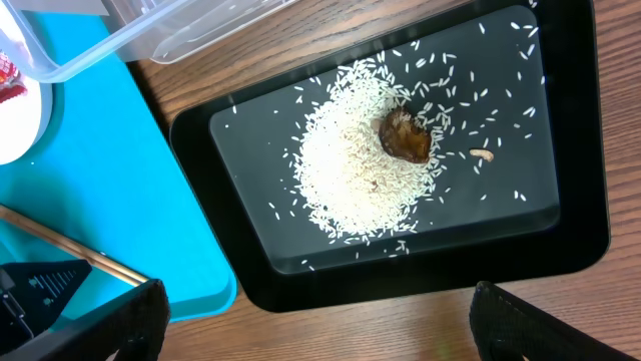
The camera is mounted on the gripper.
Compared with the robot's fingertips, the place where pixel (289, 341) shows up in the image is lower.
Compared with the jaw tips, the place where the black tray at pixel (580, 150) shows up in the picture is higher.
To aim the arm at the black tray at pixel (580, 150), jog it 0.170 m right and 0.001 m up.
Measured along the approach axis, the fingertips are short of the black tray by 0.127 m.
